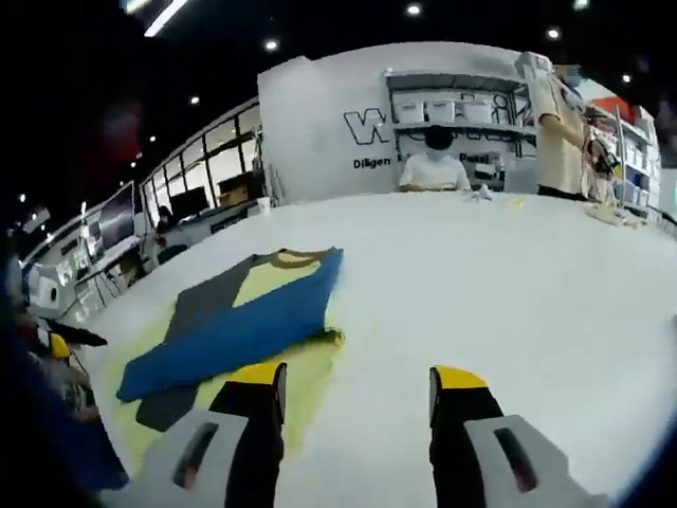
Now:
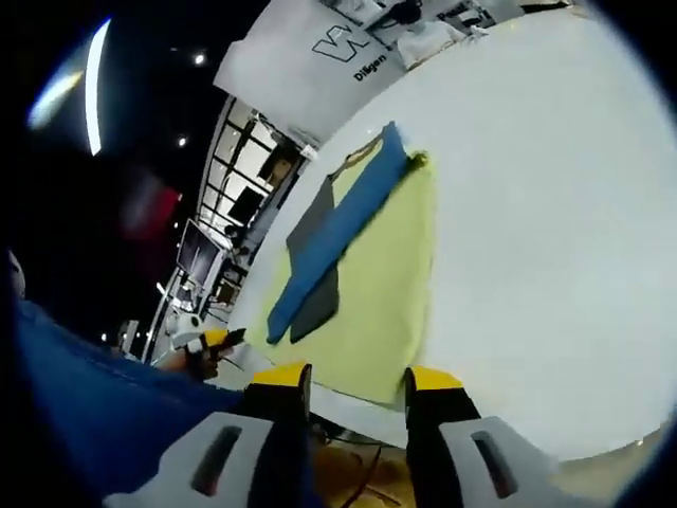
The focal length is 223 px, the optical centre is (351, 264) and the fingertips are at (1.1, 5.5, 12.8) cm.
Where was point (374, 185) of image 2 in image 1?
[285, 318]
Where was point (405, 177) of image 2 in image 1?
[309, 342]
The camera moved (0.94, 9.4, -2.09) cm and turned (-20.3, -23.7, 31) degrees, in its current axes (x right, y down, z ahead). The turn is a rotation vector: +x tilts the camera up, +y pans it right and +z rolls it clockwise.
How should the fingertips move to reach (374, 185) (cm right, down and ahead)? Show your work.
In image 1: (285, 318)
Lens distortion: too large to triangulate
Estimated depth: about 27.5 cm
Right of the camera: about 3.0 cm
Down from the camera: about -10.1 cm
From the fingertips = (right, down, depth) - fingertips = (3.0, -10.1, 27.5) - (1.1, 5.5, 12.8) = (1.9, -15.6, 14.7) cm
Between the fingers? no
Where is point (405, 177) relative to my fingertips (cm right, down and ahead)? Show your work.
In image 1: (309, 342)
Lens distortion: too large to triangulate
Estimated depth: about 24.3 cm
Right of the camera: about 6.3 cm
Down from the camera: about -10.2 cm
From the fingertips = (right, down, depth) - fingertips = (6.3, -10.2, 24.3) - (1.1, 5.5, 12.8) = (5.2, -15.7, 11.5) cm
Between the fingers? no
